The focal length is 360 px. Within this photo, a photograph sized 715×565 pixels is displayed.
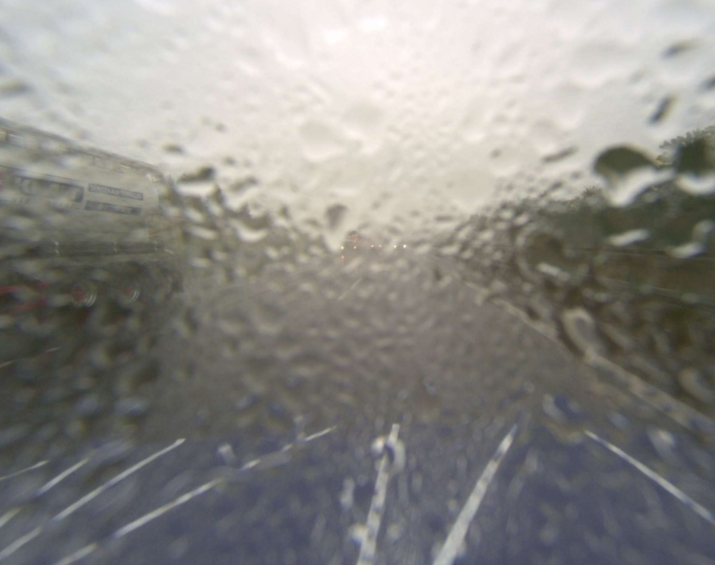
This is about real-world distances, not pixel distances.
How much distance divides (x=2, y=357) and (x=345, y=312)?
5.72 meters

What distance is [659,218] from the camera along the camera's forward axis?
3609 cm

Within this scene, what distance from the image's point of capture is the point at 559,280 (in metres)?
8.25

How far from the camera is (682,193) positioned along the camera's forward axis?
34.3 metres

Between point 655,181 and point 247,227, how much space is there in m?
51.8

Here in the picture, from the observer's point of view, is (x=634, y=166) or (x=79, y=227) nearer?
(x=79, y=227)

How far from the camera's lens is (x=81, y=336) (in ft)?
24.2

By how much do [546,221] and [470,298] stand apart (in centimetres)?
6703

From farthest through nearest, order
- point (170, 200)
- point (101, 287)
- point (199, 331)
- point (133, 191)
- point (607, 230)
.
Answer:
point (607, 230), point (170, 200), point (133, 191), point (101, 287), point (199, 331)

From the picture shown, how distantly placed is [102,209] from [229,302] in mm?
3675

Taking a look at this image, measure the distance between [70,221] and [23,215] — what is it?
90 centimetres

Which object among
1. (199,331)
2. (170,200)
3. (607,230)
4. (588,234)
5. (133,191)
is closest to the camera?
(199,331)

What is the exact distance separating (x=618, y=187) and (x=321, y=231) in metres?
50.0

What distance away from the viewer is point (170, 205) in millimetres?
10930

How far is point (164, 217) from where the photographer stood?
11047 millimetres

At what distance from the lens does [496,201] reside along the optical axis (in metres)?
2.84

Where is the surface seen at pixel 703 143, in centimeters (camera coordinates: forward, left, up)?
(2956, -3321, 1323)

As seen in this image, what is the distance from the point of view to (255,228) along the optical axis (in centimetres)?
5375

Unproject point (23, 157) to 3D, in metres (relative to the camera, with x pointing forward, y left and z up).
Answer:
(6.97, 5.90, 2.28)

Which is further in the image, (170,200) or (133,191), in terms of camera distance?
(170,200)

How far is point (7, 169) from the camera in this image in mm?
6581

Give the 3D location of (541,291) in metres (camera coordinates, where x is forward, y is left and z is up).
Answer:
(9.98, -5.41, -0.24)

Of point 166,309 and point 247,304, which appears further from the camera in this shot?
point 247,304
